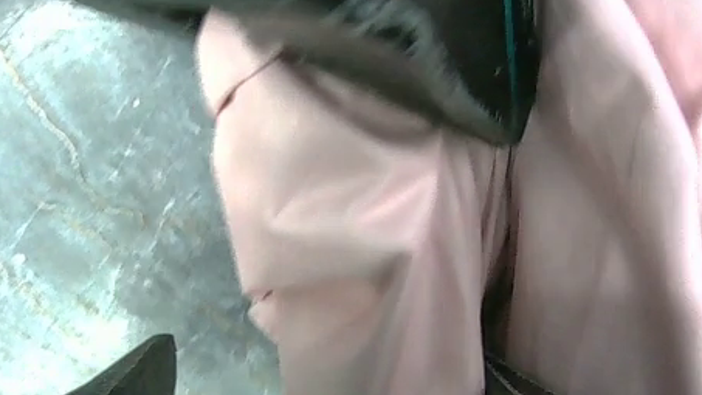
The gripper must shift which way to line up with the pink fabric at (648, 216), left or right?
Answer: Easy: right.
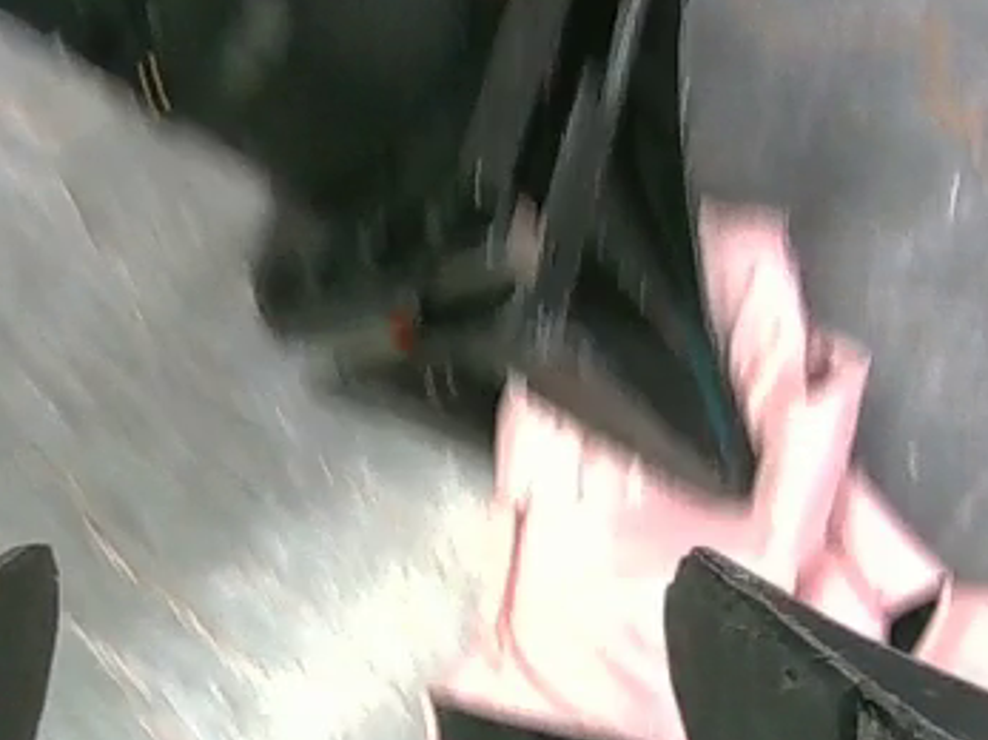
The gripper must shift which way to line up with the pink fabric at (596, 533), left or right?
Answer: Easy: right.
